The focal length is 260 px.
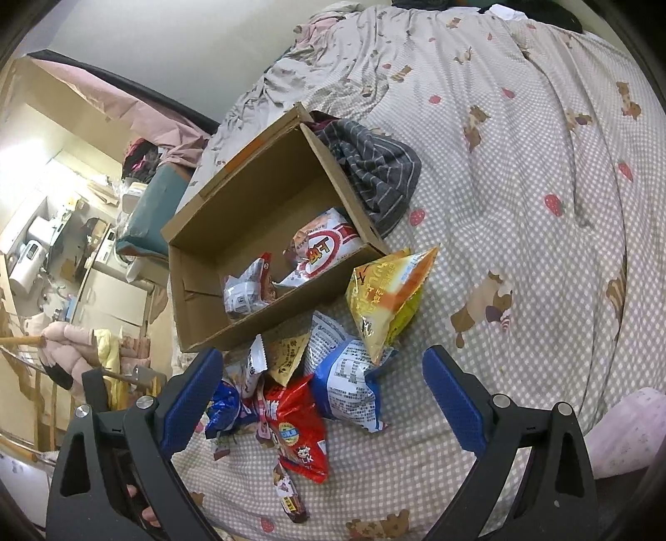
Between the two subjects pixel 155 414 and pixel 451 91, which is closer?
pixel 155 414

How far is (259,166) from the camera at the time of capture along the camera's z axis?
296 mm

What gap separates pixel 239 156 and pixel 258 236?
0.188 metres

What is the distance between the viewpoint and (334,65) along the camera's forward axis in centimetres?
66.2

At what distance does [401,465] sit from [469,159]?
315mm

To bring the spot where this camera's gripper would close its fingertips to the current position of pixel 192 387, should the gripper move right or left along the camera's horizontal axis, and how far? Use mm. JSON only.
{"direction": "left", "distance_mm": 49}

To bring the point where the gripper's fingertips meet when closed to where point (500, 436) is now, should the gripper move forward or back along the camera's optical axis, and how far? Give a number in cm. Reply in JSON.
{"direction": "back", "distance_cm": 8.1}

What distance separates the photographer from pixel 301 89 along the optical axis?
2.343 ft

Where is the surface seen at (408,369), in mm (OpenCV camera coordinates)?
(74, 81, 204)

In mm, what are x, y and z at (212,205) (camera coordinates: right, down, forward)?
(-153, -99, 326)

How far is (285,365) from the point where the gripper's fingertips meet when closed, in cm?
14.2

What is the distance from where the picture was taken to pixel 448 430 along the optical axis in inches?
6.17

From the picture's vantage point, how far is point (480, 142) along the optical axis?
224mm

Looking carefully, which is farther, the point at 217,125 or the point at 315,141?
the point at 217,125

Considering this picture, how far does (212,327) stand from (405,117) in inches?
16.94

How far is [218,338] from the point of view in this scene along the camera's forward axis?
0.897 feet

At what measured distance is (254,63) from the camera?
3.595 ft

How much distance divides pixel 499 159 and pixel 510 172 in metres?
0.023

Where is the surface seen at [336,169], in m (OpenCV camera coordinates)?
(0.015, -0.120, 0.270)

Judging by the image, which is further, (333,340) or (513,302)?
(333,340)

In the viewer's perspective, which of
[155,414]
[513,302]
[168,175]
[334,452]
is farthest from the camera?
[168,175]

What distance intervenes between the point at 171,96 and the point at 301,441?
1.767 meters

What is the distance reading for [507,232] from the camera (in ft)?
0.610

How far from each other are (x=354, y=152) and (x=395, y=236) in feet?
0.442

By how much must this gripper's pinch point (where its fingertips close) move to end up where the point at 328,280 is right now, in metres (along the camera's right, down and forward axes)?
(0.004, -0.033, 0.101)

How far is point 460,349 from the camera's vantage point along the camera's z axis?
17.7 cm

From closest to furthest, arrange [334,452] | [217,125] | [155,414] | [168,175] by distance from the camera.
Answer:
[155,414], [334,452], [168,175], [217,125]
